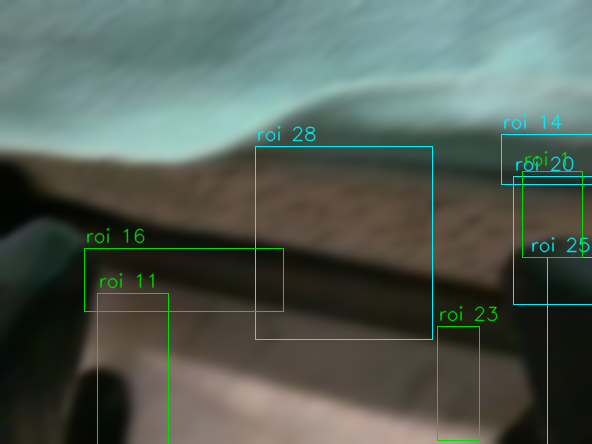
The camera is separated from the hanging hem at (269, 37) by 0.144 meters.
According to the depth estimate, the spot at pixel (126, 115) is 0.173 meters from the camera.
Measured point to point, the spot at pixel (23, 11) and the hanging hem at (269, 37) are 0.072 meters apart.
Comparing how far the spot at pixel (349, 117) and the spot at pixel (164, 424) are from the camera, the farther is the spot at pixel (164, 424).
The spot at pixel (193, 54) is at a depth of 0.153 meters.
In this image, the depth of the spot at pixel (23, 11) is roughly 0.163 meters.
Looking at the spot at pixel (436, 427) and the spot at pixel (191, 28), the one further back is the spot at pixel (436, 427).
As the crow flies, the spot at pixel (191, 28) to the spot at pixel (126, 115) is 0.037 meters.
